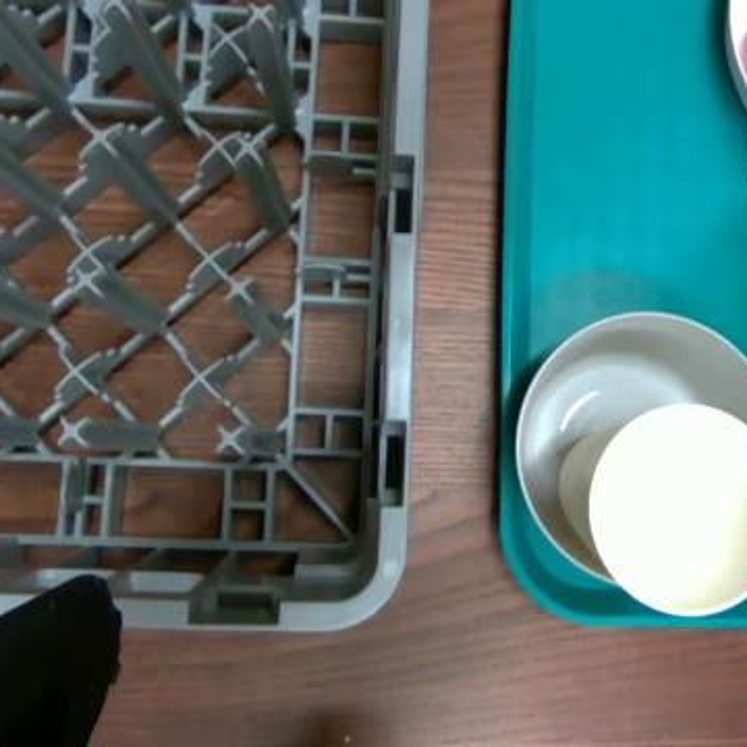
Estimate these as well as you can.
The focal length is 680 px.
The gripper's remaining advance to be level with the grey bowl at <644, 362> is nine inches.
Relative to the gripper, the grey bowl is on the right.
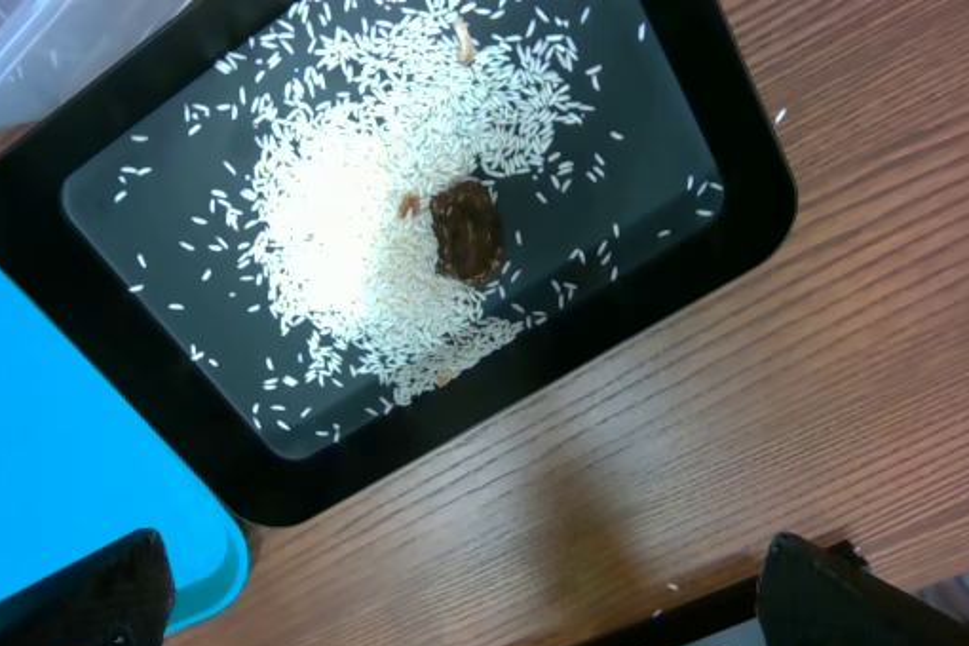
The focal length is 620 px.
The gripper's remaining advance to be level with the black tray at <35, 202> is seven inches.
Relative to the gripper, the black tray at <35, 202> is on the left.
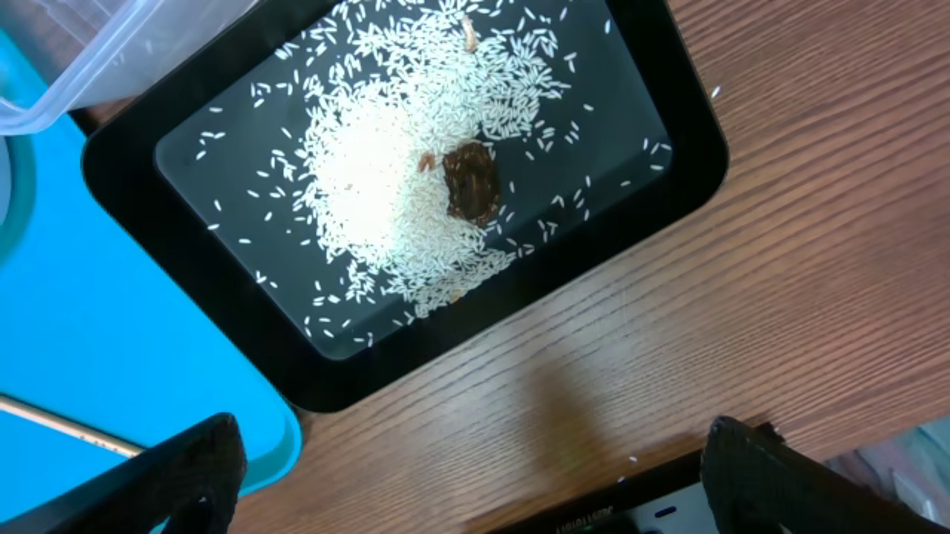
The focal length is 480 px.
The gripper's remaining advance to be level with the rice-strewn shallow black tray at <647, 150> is eight inches.
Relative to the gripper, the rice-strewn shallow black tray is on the right.
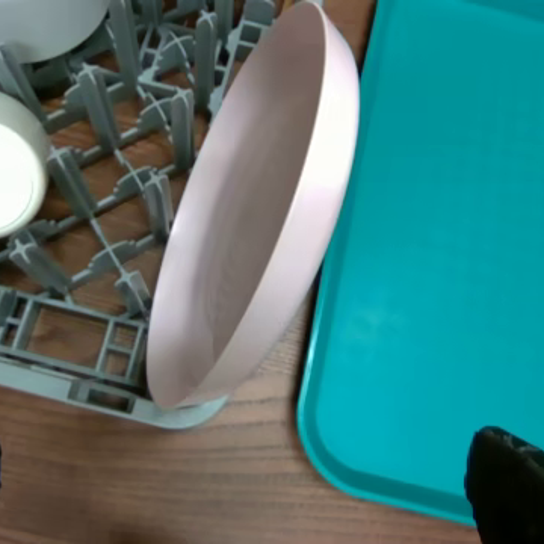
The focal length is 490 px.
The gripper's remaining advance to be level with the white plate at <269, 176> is seven inches.
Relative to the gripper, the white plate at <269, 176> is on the right.
